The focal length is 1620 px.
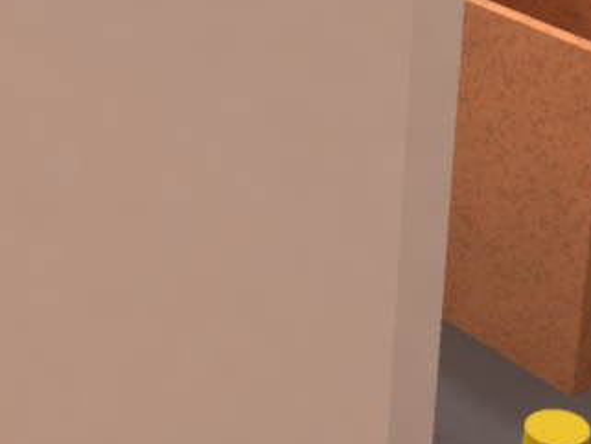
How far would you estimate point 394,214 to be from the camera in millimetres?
538

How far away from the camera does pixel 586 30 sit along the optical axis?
1291 mm

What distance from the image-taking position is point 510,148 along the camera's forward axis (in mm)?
967

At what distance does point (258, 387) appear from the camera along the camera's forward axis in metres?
0.66

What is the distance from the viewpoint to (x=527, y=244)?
97.8 cm

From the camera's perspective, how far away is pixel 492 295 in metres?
1.02

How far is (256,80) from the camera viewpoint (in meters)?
0.60
